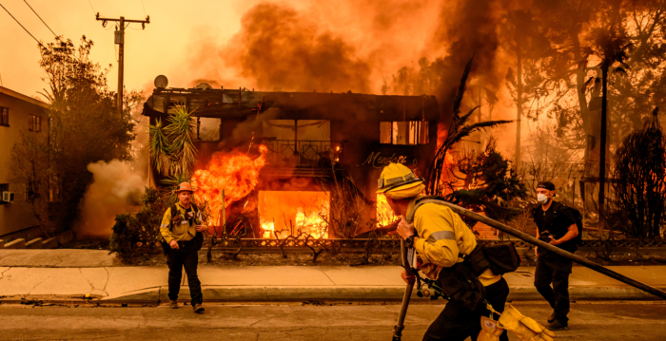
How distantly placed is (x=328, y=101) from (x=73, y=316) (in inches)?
471

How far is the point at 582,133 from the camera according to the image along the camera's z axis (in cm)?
3117

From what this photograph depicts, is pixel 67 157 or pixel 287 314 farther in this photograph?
pixel 67 157

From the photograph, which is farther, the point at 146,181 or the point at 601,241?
the point at 146,181

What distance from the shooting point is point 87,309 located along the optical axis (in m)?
6.26

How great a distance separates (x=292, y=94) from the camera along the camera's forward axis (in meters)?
16.7

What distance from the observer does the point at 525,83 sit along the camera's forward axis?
31.2 m

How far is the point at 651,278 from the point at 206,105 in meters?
12.7

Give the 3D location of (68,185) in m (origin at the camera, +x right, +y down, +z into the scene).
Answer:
(-9.82, 0.56, 18.72)

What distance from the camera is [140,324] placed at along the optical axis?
18.4 ft

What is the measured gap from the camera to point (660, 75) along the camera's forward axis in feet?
89.8

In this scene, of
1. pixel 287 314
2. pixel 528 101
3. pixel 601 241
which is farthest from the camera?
pixel 528 101

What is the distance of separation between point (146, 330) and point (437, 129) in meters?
13.8

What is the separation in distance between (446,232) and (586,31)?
26401 mm

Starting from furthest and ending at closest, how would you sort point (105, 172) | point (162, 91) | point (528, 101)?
point (528, 101) > point (105, 172) > point (162, 91)

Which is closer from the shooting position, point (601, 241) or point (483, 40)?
point (601, 241)

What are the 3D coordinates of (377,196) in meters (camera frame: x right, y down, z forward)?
(1.39, 0.81, 15.91)

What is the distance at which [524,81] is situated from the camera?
31188 mm

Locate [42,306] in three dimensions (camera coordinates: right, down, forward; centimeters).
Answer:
(-368, 172, 639)

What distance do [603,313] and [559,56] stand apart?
2438 cm

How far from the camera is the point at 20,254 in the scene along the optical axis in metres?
9.09

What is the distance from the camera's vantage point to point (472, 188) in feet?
42.0

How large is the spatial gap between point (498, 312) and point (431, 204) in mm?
859
